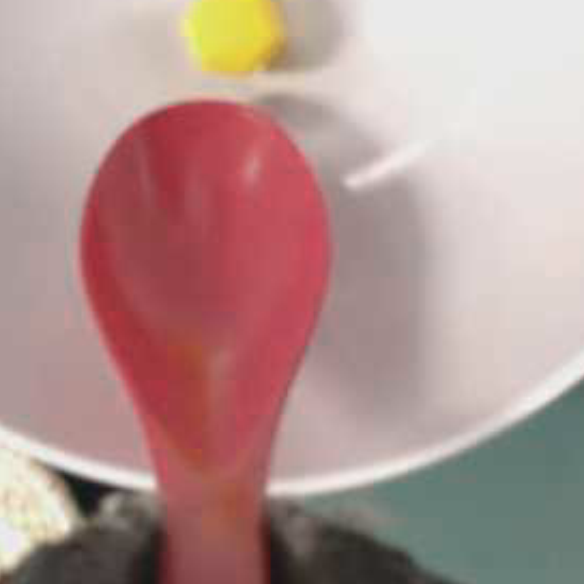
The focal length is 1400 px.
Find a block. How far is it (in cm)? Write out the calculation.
Position in the image: (232, 24)
Edges: (183, 28), (282, 28)
Apparent size = 282 - 183 = 99 px
Real size ~ 1.5 cm
Depth = focal length * real size / apparent size = 1400 * 1.5 / 99 = 21.2 cm
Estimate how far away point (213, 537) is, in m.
0.159
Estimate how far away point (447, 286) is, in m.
0.204
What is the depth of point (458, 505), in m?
0.264
